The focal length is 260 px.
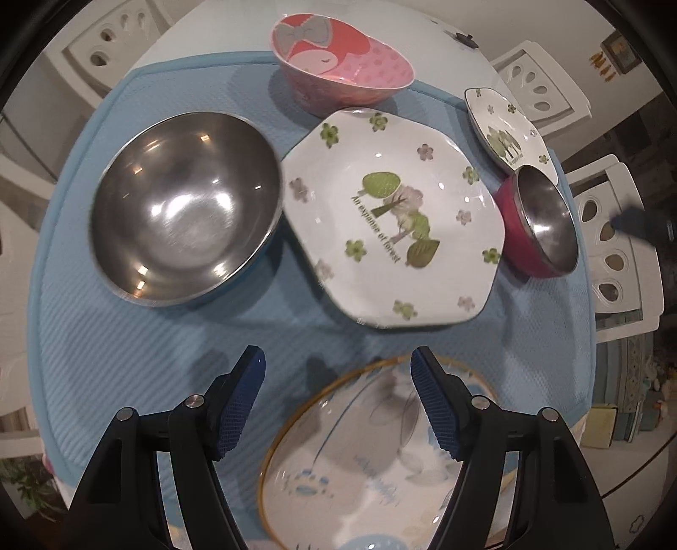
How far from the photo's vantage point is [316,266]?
0.149 m

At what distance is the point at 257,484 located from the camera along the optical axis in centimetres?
12.5

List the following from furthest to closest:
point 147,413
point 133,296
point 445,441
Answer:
point 147,413
point 133,296
point 445,441

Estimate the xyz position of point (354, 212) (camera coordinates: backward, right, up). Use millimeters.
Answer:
(-182, 13, 51)

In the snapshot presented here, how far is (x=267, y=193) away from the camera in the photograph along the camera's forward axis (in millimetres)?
129

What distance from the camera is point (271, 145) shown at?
0.398 ft

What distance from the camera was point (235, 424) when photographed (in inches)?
2.96

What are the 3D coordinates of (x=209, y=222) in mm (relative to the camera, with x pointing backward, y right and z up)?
(-139, -76, 36)

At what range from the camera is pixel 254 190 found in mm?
134

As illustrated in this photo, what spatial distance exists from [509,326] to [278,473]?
0.224m

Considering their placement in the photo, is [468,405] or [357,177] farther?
[357,177]

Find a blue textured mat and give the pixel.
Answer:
[127, 339]

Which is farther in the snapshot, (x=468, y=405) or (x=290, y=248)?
(x=290, y=248)

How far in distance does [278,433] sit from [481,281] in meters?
0.178

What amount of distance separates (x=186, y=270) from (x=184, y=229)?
2.6cm

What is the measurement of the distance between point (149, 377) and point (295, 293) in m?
0.114

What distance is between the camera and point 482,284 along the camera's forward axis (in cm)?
17.7

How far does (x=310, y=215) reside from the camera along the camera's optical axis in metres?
0.161
